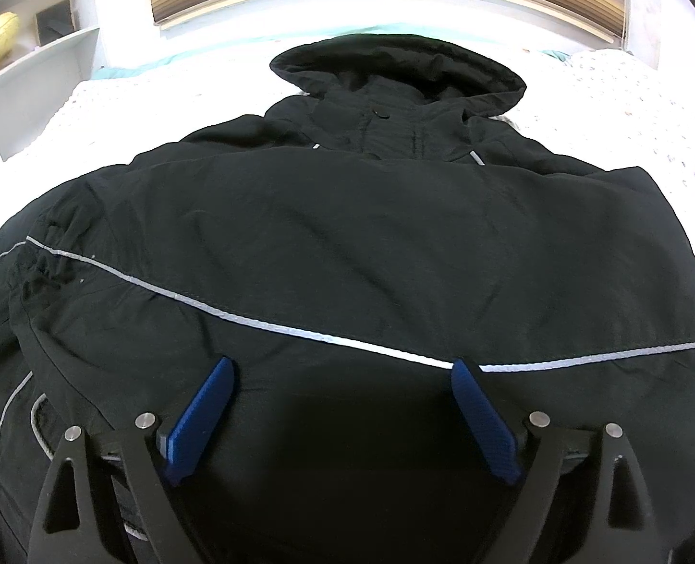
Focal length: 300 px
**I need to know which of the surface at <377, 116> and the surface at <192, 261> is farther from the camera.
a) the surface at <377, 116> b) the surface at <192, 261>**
a) the surface at <377, 116>

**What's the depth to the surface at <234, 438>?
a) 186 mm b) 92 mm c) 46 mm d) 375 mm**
b) 92 mm

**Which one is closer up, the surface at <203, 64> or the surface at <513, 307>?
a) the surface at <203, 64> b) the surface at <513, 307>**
b) the surface at <513, 307>

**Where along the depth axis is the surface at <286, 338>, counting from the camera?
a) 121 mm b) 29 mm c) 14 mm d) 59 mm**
a) 121 mm

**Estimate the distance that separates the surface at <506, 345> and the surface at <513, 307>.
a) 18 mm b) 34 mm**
a) 18 mm

